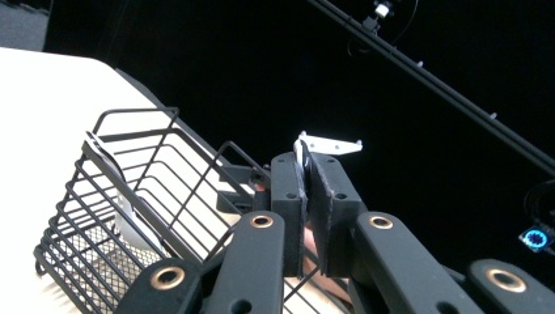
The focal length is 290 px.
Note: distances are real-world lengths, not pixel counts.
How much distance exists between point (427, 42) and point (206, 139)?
103.1 cm

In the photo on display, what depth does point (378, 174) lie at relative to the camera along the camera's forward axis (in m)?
1.168

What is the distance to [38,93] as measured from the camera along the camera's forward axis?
0.361 metres

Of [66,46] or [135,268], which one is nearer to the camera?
[135,268]

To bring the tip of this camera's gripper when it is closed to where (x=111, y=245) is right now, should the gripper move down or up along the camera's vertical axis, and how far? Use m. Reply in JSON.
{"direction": "down", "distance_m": 0.073}

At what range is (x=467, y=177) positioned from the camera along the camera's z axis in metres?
1.060

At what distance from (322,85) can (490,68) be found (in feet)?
1.912

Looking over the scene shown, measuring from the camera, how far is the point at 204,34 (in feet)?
4.302

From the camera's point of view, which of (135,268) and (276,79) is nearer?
(135,268)

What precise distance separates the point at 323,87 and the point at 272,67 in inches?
9.47

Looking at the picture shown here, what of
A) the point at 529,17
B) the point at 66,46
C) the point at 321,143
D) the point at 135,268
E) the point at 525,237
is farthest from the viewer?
the point at 66,46

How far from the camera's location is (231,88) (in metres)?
1.318

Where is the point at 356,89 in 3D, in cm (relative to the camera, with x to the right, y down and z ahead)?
(31.5, -26.9, 113.0)

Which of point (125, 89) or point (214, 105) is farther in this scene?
point (214, 105)

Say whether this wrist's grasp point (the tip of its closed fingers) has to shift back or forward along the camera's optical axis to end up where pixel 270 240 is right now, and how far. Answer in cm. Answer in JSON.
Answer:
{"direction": "back", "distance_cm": 5.0}

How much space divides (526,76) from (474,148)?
278 mm

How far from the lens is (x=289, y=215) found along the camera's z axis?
81mm

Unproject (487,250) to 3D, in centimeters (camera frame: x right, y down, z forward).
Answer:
(81.7, 36.3, 109.5)

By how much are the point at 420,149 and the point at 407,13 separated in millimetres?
502

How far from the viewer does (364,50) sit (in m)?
1.080

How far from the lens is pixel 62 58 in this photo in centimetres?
45.9

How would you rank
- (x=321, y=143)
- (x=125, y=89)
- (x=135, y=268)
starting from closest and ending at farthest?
1. (x=135, y=268)
2. (x=321, y=143)
3. (x=125, y=89)

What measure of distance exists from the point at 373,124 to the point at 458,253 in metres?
0.616

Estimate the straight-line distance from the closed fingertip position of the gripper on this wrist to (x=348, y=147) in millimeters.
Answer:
263

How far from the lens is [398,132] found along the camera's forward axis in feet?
3.642

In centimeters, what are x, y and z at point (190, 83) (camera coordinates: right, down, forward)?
(-42.5, -36.2, 138.4)

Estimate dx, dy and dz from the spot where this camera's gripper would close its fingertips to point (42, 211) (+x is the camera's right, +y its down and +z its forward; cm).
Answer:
(-21.6, 4.0, 13.4)
